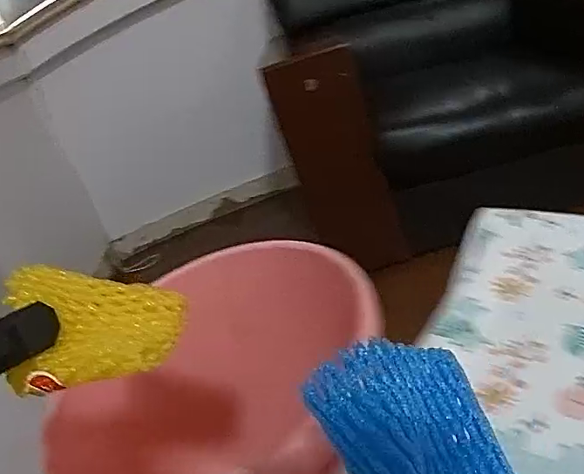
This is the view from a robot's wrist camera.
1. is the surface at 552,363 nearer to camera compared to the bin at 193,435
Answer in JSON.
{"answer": true}
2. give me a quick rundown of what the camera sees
A pink round tub sits on the floor near a pale wall, with a yellow mesh-like item held over it by a black gripper tip and a blue mesh-like item at the bottom. A black sofa with a brown wooden side is behind it. On the right there's a white surface with a floral pattern.
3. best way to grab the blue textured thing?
Gentle squeeze around its sides
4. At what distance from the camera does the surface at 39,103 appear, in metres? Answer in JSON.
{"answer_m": 1.74}
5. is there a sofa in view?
Yes, there's a black one at the top right.
